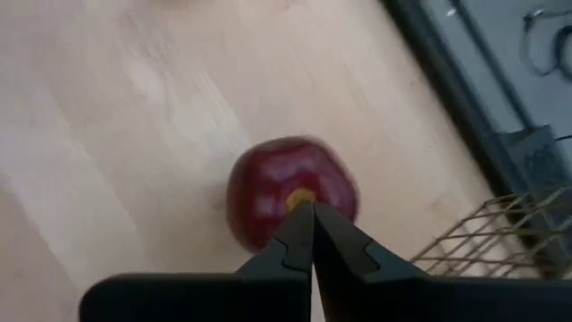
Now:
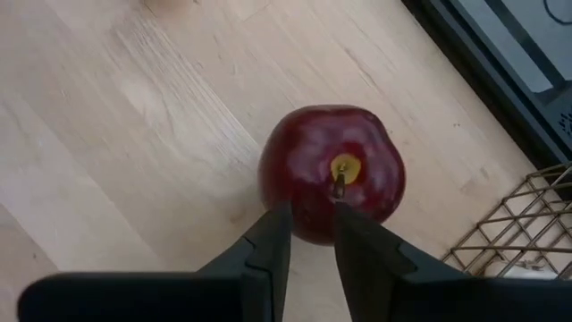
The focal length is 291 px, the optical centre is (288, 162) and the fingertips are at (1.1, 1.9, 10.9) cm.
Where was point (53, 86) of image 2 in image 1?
[62, 58]
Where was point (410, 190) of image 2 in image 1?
[375, 206]
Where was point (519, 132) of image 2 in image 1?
[485, 163]
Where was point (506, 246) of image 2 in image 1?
[458, 258]
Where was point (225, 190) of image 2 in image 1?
[213, 177]
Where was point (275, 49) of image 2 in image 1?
[278, 53]
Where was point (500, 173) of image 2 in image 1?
[463, 197]
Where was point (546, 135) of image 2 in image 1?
[507, 168]
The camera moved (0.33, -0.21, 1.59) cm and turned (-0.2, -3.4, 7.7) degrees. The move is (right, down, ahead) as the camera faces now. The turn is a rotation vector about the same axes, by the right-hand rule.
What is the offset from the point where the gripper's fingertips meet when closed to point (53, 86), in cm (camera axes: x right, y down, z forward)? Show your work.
Match in image 1: (62, 58)
Lens distortion: small
Without the rotation = (62, 58) rotated by (0.2, 3.4, -7.7) degrees = (77, 90)
Parallax in x = 77 − 53 = 24 px
Pixels from centre = 77 − 288 = -211 px
Depth = (focal length × move right − pixels from centre × move ahead) ÷ parallax = (291 × 0.33 − (-211) × 1.59) ÷ 24 = (96.03 − (-335.49)) ÷ 24 = 431.52 ÷ 24 = 18.0 cm
Right of the camera ≈ -14.8 cm
Down from the camera ≈ -4.8 cm
Offset = (right, down, depth) − fingertips = (-14.8, -4.8, 18.0) − (1.1, 1.9, 10.9) = (-15.9, -6.7, 7.1) cm
Is that point where the fingertips would close? no
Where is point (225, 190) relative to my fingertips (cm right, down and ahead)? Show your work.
Match in image 1: (213, 177)
Lens distortion: small
Without the rotation = (213, 177) rotated by (0.2, 3.4, -7.7) degrees = (234, 184)
Parallax in x = 234 − 225 = 9 px, too small to triangulate
Depth ≈ 19.1 cm
Right of the camera = (x − centre x) × depth ÷ focal length = (225 − 288) × 19.1 ÷ 291 = -4.1 cm
Down from the camera = (y − centre y) × depth ÷ focal length = (190 − 162) × 19.1 ÷ 291 = 1.8 cm
Offset = (right, down, depth) − fingertips = (-4.1, 1.8, 19.1) − (1.1, 1.9, 10.9) = (-5.2, -0.1, 8.2) cm
Is that point where the fingertips would close? no
